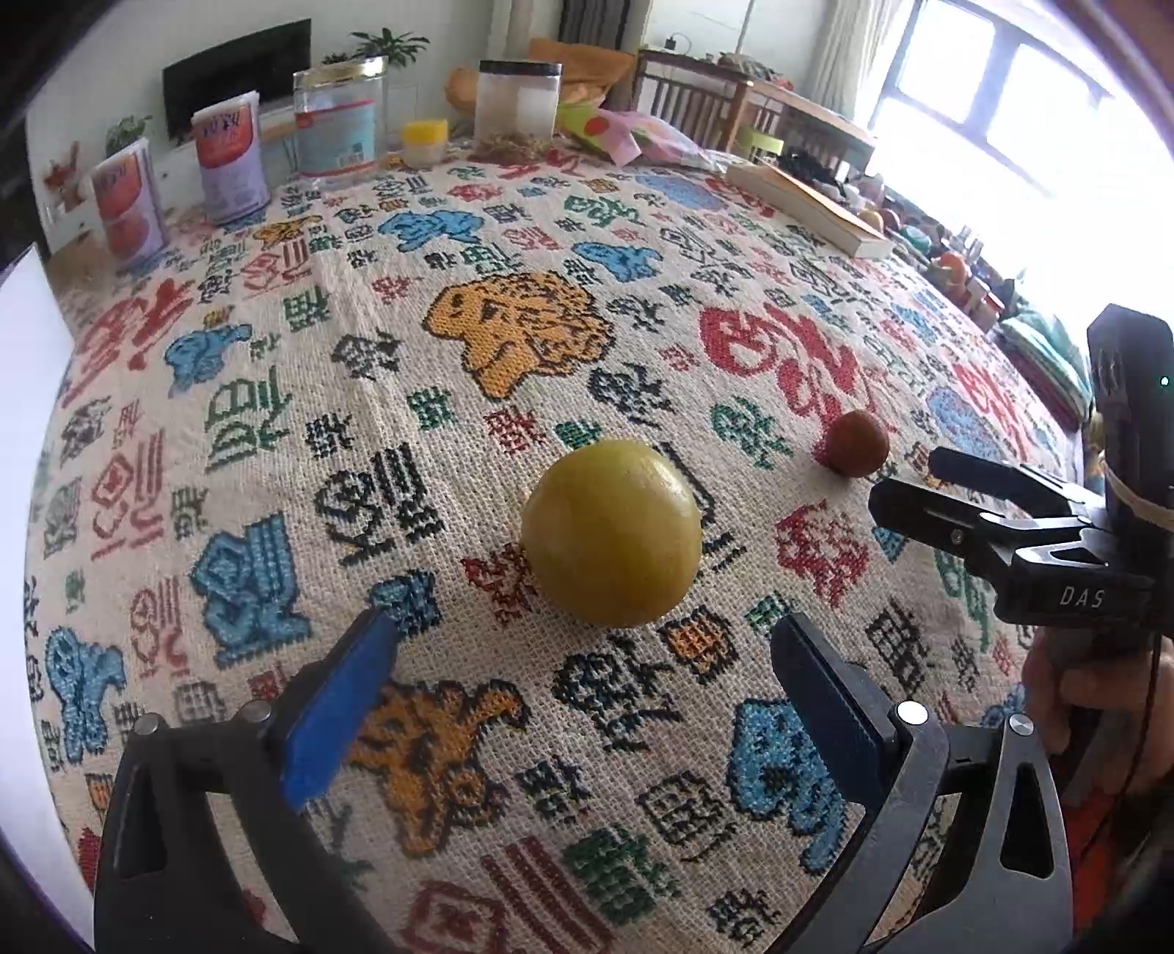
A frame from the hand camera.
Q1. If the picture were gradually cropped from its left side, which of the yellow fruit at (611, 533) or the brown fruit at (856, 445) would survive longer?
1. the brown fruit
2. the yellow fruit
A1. 1. the brown fruit

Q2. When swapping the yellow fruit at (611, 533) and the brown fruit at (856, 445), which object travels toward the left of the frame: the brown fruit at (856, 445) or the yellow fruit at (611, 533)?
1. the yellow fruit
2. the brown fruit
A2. 2. the brown fruit

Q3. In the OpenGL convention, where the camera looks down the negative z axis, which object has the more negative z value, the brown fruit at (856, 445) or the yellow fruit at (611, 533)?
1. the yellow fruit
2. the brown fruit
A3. 2. the brown fruit

